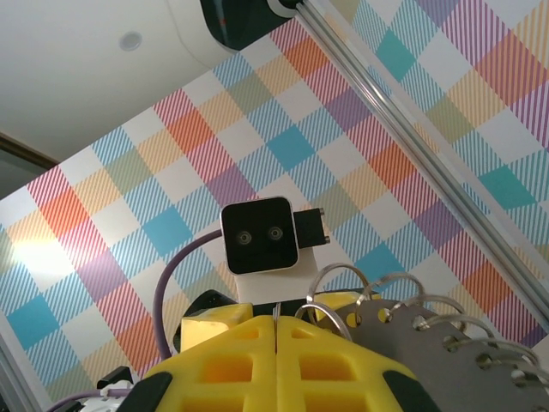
What's the range from the camera to the spot at (149,75)? Answer in centimetres. Format: JSON
Answer:
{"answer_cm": 224.7}
Is the spot at (392,144) further away from the camera than the spot at (21,51)? Format: JSON
Answer:
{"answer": false}
Checking: how far is the spot at (74,146) from my camera right now? Answer in centimetres. Format: JSON
Answer:
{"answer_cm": 218.6}
please estimate depth for the spot at (213,124)
Answer in centimetres. Format: JSON
Answer:
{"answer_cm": 82.2}
